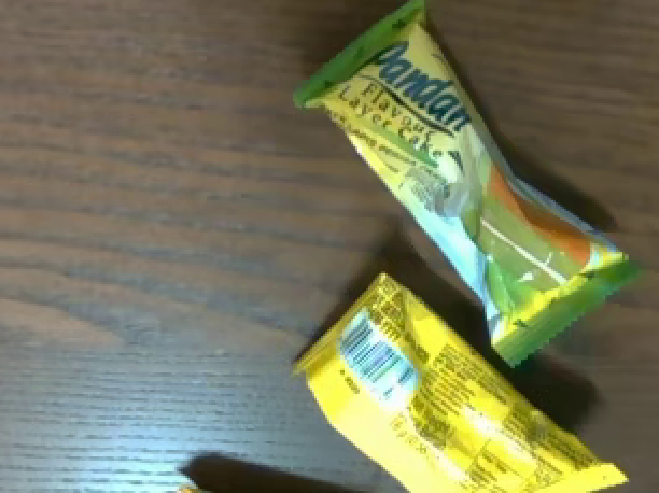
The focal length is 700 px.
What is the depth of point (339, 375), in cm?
23.2
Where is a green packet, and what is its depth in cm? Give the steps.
Pixel: (539, 263)
Endpoints: (354, 43), (572, 321)
Size in pixels = sqrt((572 - 354)^2 + (321 - 43)^2) = 353 px
True size: about 11.5 cm
Distance = focal length * true size / size in pixels = 700 * 11.5 / 353 = 22.8 cm
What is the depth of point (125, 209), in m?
0.245
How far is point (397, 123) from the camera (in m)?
0.222
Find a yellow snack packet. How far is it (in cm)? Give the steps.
Pixel: (423, 405)
Endpoints: (405, 485), (499, 376)
Size in pixels = sqrt((499 - 405)^2 + (485 - 376)^2) = 144 px
True size: about 4.9 cm
Distance = focal length * true size / size in pixels = 700 * 4.9 / 144 = 23.8 cm
